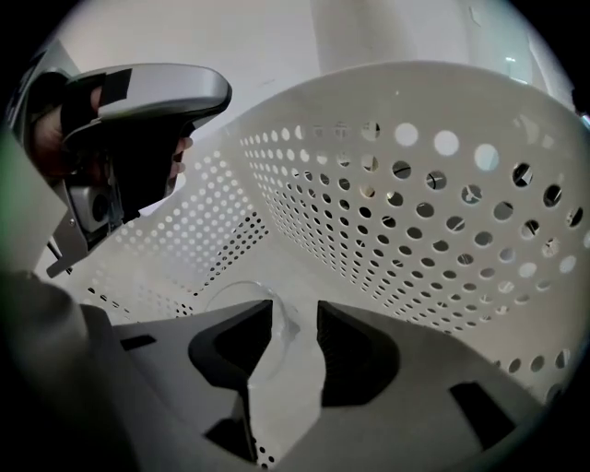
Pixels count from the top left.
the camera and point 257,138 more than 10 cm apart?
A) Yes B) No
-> A
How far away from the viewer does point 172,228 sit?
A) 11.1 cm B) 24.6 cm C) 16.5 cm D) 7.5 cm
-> C
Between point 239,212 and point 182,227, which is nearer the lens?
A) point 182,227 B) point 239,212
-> A
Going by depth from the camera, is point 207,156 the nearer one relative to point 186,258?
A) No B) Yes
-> B
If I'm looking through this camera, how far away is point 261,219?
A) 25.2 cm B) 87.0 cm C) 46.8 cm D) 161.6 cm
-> A
